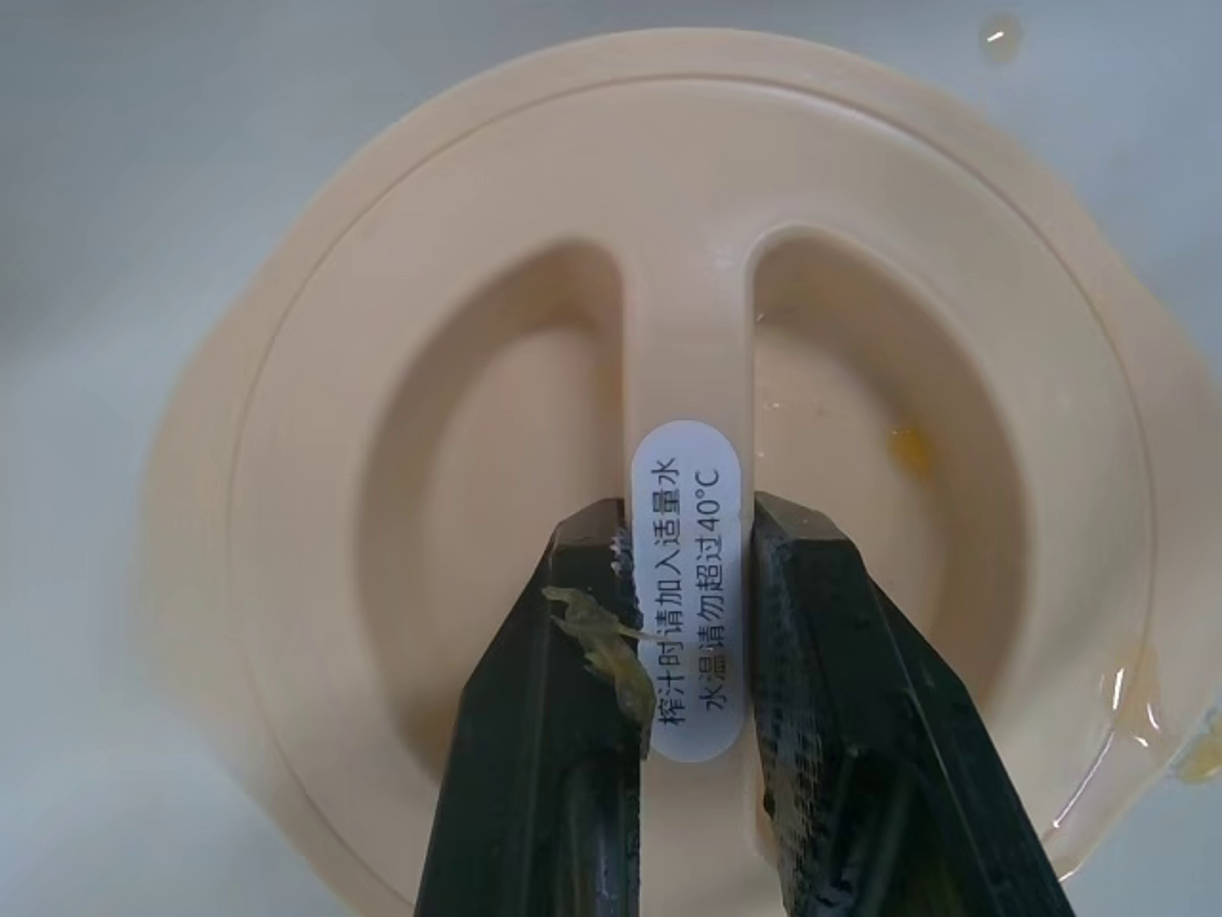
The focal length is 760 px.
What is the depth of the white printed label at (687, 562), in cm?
9.2
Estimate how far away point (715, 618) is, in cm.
8.8
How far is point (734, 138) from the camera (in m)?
0.096
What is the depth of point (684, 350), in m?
0.092
